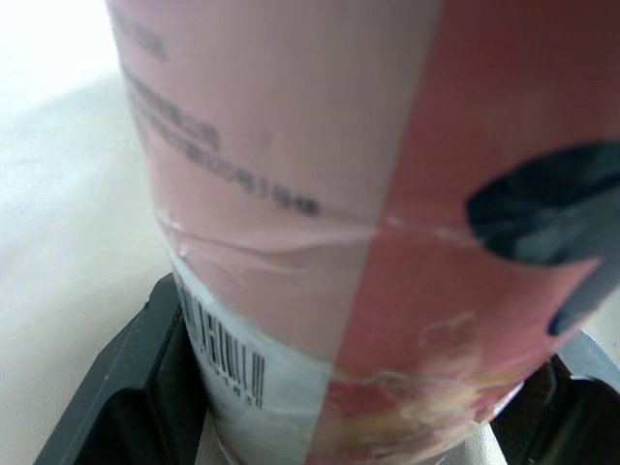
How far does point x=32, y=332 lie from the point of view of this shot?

Around 0.093 m

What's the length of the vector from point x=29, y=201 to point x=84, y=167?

Around 0.019 m

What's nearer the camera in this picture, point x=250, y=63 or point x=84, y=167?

Point x=250, y=63

